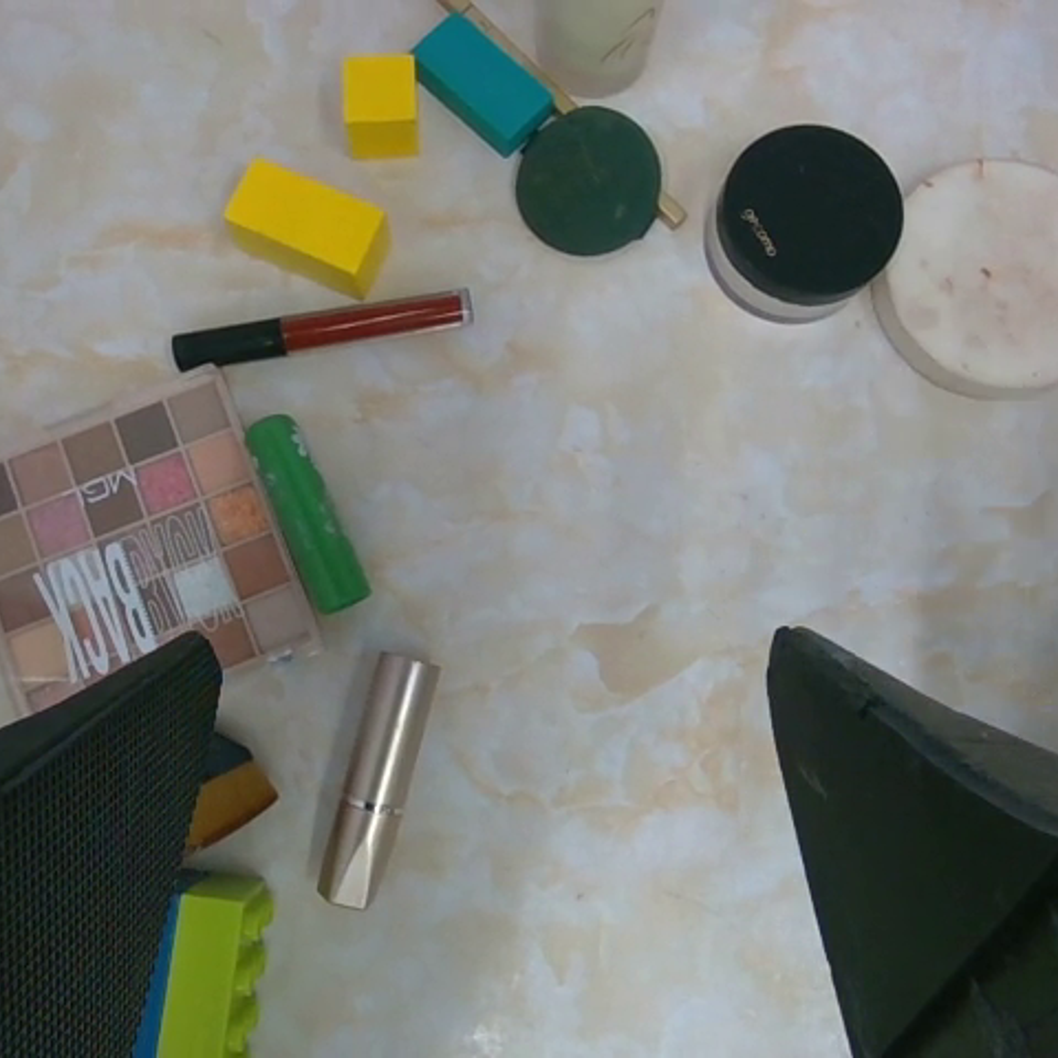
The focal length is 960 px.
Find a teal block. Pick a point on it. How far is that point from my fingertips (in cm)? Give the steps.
Where the fingertips would meet: at (491, 653), depth: about 14.9 cm
Teal block: at (479, 82), depth: about 34.0 cm
Ahead = object depth - fingertip depth = 34.0 - 14.9 = 19.1 cm
Right of the fingertips: about -0.4 cm
Down from the fingertips: about -17.9 cm
Straight-line distance = sqrt(ahead^2 + right^2 + down^2) = sqrt(19.1^2 + (-0.4)^2 + (-17.9)^2) = 26.2 cm
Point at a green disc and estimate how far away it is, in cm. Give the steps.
Location: (589, 175)
Edge pixels: (588, 106), (588, 254)
Size in pixels = 254 - 106 = 148 px
True size: about 5.3 cm
Depth = focal length * true size / size in pixels = 960 * 5.3 / 148 = 34.4 cm
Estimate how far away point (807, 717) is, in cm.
12.9
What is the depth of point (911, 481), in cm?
33.6
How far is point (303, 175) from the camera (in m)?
0.348
